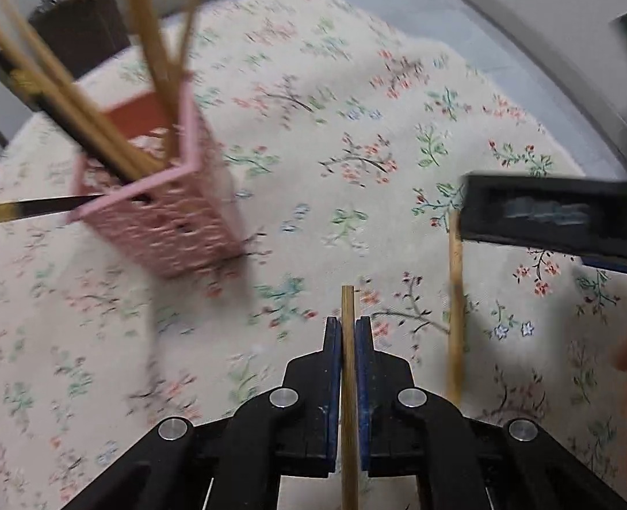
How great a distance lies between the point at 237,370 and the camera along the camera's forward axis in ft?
0.675

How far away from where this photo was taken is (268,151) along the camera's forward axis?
0.886 ft

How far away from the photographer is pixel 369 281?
0.217 metres

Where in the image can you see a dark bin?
(80, 15)

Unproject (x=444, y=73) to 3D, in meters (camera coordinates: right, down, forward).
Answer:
(0.122, -0.172, 0.288)

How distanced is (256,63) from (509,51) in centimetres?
73.7

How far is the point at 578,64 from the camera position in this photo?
1.709 feet

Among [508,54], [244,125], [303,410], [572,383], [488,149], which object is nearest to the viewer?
[303,410]

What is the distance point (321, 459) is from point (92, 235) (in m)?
0.273

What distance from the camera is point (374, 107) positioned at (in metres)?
0.278

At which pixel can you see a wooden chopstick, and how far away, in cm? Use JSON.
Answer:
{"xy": [348, 441], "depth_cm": 10.6}

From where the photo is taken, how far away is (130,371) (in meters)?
0.211

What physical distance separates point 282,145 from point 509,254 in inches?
7.41

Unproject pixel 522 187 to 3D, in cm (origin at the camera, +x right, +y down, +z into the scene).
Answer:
(6.8, -2.2, 10.0)

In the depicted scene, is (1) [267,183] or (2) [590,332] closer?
(2) [590,332]

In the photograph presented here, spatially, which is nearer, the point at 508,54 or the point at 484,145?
the point at 484,145

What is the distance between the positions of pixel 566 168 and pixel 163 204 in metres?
0.288

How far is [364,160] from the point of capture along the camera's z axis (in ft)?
0.834

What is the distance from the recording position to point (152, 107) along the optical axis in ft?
0.604

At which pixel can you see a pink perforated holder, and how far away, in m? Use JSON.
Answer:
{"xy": [166, 205], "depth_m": 0.167}
